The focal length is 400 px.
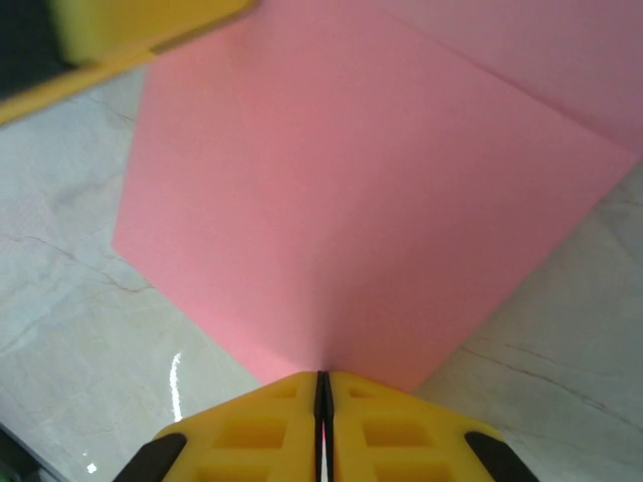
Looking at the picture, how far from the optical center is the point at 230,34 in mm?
82

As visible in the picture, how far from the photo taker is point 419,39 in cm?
6.6

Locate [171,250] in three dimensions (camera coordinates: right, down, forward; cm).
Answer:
(-4.2, 0.2, 11.3)

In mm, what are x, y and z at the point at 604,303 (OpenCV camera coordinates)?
(48, 10, 65)

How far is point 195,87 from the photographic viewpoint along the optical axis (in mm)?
91

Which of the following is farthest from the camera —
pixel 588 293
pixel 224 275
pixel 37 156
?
pixel 37 156

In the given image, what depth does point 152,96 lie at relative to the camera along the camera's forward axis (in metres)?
0.098

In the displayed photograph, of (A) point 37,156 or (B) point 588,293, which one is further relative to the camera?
(A) point 37,156

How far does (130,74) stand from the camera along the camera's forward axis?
0.325ft

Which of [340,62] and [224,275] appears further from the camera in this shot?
[224,275]

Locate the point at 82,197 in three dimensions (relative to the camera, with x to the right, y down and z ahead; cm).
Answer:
(-7.5, -1.5, 12.6)

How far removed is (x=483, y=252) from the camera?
72 millimetres

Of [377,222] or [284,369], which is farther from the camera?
[284,369]

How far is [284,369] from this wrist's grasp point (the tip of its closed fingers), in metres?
0.017

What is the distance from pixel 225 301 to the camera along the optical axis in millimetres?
109

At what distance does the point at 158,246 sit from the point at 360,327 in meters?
0.065

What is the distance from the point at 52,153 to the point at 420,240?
4.72 inches

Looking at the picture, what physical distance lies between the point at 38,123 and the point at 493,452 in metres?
0.150

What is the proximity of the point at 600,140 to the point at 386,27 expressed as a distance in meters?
0.038

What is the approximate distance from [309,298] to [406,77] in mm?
52

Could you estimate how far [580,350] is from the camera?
2.72 inches

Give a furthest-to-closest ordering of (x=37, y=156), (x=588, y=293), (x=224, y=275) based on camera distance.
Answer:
(x=37, y=156) → (x=224, y=275) → (x=588, y=293)

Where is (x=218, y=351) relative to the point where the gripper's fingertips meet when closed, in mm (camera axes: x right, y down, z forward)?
(-31, -2, 25)

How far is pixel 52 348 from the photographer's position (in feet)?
0.567

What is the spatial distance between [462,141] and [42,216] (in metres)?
0.145

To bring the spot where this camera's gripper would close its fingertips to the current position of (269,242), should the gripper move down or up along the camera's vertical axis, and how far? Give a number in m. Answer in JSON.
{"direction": "up", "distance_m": 0.035}

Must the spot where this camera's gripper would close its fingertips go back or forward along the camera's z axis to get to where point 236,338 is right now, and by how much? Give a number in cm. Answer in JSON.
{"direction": "forward", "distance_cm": 1.9}
